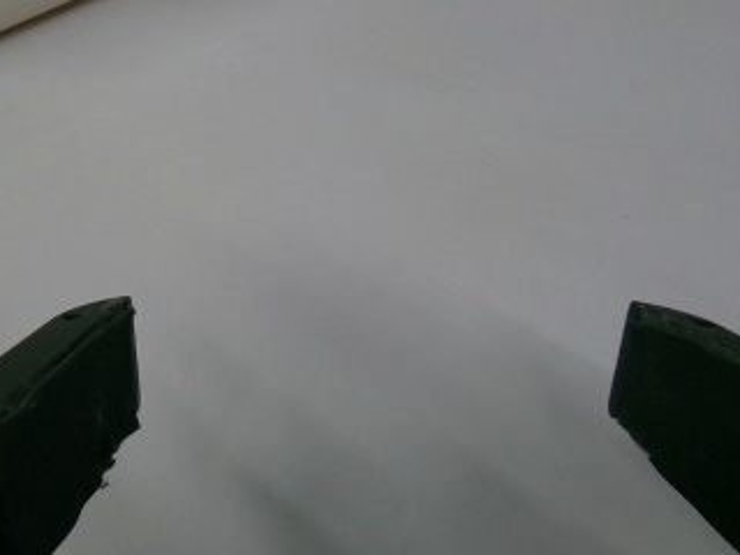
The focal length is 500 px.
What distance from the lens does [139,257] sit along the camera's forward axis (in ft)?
0.528

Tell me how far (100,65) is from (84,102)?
0.035 meters

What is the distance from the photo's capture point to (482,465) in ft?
0.393

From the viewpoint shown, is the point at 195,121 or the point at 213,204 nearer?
the point at 213,204

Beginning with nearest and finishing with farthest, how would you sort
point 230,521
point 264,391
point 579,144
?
point 230,521, point 264,391, point 579,144

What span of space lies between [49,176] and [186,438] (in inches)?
5.20

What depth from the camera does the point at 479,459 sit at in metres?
0.121

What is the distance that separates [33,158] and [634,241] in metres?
0.227

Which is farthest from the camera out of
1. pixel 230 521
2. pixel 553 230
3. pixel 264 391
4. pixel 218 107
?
pixel 218 107

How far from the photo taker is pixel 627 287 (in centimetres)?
15.2

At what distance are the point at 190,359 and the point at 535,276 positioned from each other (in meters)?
0.104

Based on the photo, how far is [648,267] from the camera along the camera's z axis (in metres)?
0.157

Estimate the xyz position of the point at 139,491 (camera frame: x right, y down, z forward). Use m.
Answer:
(-0.055, 0.051, 0.115)

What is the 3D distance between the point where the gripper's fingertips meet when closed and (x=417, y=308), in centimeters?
3.9

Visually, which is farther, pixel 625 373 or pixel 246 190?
pixel 246 190

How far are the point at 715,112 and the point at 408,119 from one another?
11.7 cm

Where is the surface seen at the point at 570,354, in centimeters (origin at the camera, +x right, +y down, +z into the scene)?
(5.2, 2.0, 13.8)

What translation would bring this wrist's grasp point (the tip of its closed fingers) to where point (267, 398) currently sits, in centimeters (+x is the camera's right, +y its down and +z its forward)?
(-2.5, 2.5, 1.7)

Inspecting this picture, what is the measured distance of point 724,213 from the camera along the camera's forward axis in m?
0.171

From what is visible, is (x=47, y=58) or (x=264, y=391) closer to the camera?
(x=264, y=391)

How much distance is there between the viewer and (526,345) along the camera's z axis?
5.51 inches

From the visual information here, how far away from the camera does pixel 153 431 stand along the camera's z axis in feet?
0.407

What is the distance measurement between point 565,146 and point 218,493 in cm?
16.7

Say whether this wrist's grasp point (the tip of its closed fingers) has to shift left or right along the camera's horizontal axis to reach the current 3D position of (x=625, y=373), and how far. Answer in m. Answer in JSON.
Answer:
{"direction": "right", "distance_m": 0.045}

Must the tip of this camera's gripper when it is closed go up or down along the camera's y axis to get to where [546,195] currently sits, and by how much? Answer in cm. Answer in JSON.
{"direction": "up", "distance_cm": 3.4}

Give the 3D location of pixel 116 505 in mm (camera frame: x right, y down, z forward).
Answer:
(-59, 54, 112)

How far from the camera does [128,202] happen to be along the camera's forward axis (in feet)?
0.586
